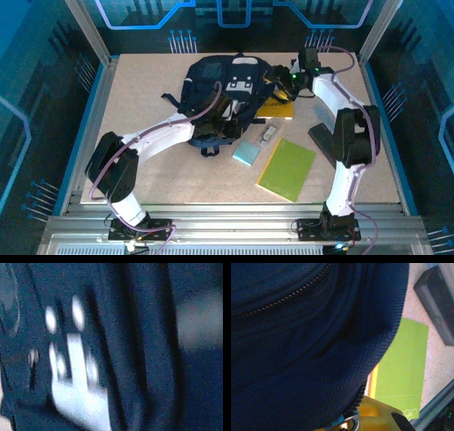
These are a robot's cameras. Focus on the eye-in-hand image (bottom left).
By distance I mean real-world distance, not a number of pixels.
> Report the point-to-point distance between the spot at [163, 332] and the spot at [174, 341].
Measured in 3D, the distance from the spot at [163, 332] to the spot at [174, 341] is 0.6 cm.
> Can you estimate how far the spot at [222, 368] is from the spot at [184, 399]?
From the spot at [184, 399] to the spot at [222, 368] it is 2.3 cm.
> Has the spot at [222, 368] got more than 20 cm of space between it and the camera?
no
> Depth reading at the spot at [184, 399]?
The spot at [184, 399] has a depth from the camera of 12.9 cm.
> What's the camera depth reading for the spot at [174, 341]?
Along the camera's viewing axis, the spot at [174, 341] is 13.2 cm out.
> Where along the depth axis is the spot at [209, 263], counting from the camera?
From the lens, the spot at [209, 263] is about 11.4 cm away.
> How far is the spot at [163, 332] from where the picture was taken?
Relative to the camera, the spot at [163, 332] sits at a depth of 13.2 cm.
